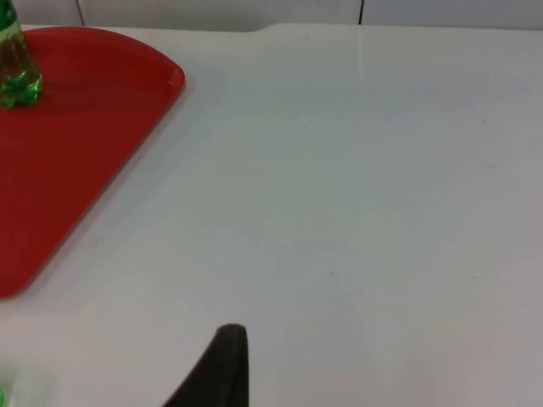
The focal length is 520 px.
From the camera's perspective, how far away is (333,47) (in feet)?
2.246

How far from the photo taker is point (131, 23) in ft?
2.453

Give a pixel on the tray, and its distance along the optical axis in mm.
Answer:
[59,144], 563 mm

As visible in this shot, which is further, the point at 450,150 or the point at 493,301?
the point at 450,150

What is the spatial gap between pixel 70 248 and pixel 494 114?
18.78 inches

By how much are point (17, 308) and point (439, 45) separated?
585 mm

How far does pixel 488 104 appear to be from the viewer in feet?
1.991

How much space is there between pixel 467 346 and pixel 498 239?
0.120 metres

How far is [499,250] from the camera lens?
0.472 metres

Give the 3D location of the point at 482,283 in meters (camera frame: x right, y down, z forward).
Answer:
(0.183, 0.057, 0.450)

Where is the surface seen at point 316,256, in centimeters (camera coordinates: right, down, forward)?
(4.2, 3.5, 46.9)

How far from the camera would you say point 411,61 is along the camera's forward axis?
2.178ft

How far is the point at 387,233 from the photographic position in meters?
0.486

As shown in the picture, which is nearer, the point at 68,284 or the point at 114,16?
the point at 68,284

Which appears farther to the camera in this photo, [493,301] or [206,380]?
[493,301]

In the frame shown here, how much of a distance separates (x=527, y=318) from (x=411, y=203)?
0.145 metres

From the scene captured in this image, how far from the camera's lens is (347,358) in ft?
1.333

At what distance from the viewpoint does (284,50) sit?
68.2cm
